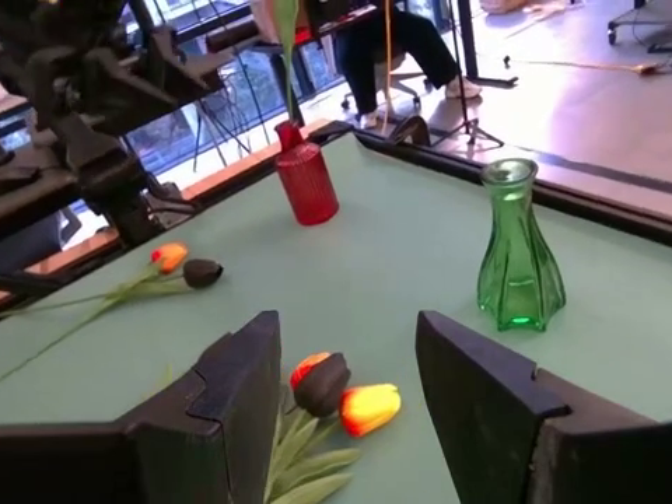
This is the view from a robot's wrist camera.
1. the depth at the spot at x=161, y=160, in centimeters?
336.3cm
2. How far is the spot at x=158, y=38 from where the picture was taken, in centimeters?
44.6cm
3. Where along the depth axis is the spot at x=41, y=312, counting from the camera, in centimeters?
58.3cm
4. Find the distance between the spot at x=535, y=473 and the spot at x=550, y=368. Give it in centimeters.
29.5cm
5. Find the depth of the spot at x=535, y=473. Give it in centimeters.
6.2cm
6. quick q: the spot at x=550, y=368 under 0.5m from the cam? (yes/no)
Yes
